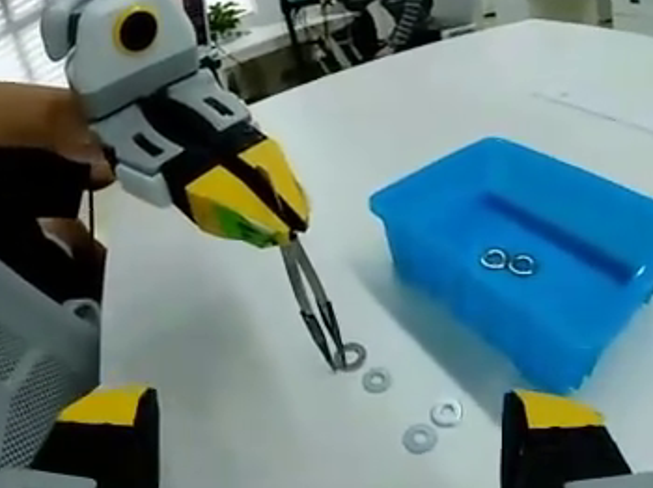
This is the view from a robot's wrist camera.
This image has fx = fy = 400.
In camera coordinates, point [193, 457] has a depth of 18.7 cm.
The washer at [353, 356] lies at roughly 22.1 cm from the camera.
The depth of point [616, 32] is 69.5 cm.
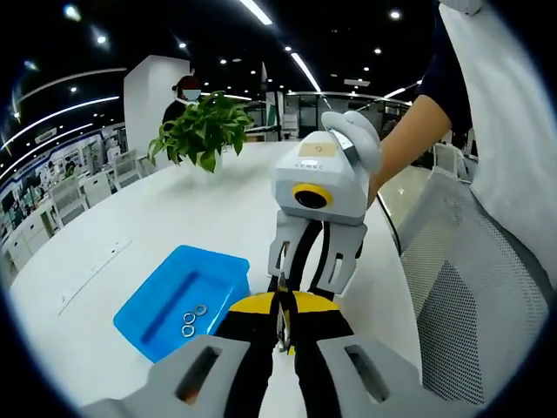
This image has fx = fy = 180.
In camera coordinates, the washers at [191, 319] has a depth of 18.6 cm.
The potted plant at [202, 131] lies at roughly 48.1 cm from the camera.
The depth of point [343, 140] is 11.9 cm.
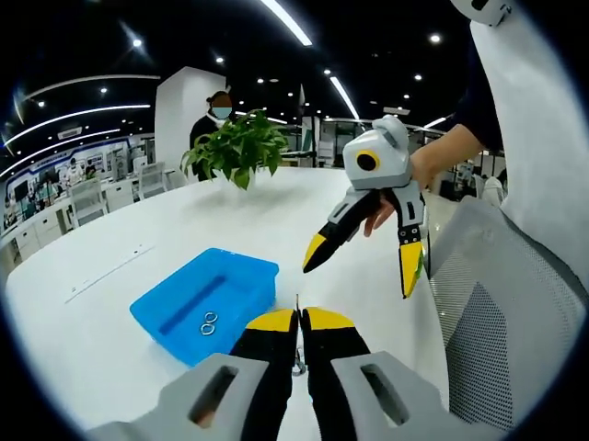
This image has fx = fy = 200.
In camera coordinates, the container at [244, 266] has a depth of 26.3 cm.
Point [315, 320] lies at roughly 9.2 cm from the camera.
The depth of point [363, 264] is 33.7 cm.
